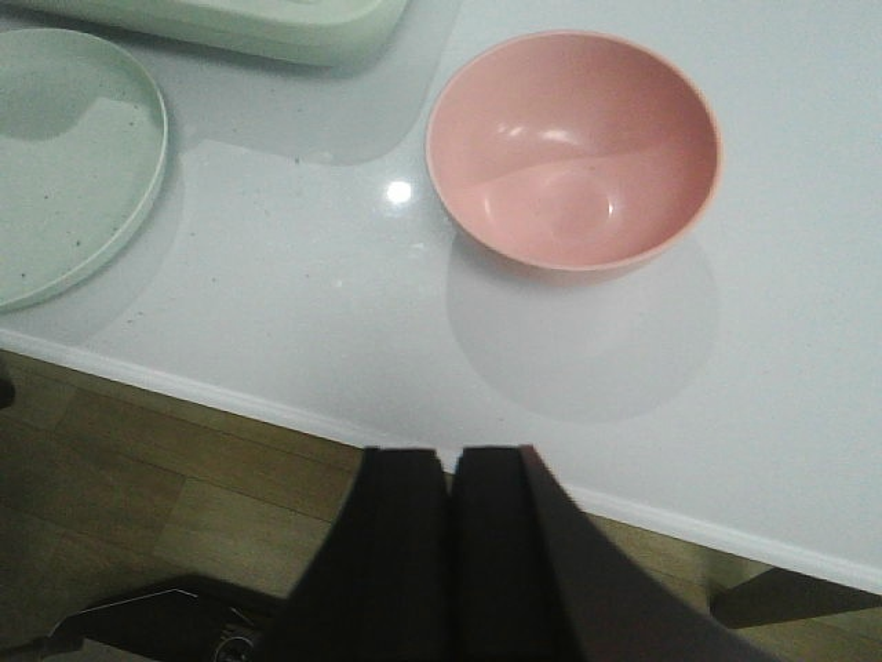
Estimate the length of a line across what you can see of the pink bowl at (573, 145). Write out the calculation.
Actual size ≈ 13.2 cm
Opposite edges: (426, 151), (720, 151)
Apparent size = 720 − 426 = 294 px
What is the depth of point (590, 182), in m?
0.358
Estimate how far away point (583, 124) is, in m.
0.367
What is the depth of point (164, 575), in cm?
106.2
